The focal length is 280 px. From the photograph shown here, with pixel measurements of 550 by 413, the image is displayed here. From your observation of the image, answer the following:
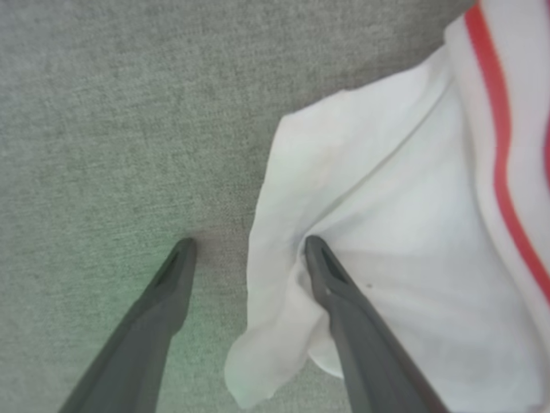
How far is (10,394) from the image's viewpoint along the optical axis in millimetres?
114

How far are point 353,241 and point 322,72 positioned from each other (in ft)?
0.180

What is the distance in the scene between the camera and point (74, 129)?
0.274ft

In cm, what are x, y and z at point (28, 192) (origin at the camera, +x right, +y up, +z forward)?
(-8.4, 0.5, 8.8)

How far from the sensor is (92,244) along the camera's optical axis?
0.314 ft

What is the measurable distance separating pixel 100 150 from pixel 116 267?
4.2cm

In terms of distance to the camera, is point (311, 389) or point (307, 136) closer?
point (307, 136)

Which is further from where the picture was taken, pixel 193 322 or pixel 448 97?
pixel 193 322

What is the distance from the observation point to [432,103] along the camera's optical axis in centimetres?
8.3

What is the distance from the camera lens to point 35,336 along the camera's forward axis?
0.106 meters

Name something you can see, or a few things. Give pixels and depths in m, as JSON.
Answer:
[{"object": "white sleeve", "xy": [406, 229], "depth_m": 0.097}]

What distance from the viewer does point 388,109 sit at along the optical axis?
83mm

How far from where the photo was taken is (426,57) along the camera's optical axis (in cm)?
8.2

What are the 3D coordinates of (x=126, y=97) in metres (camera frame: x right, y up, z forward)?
(-0.045, 0.033, 0.081)

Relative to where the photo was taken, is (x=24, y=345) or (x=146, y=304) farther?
(x=24, y=345)

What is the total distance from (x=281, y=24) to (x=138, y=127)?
2.04 inches

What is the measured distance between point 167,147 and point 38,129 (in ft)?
0.139

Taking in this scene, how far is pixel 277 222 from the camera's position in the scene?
0.303ft
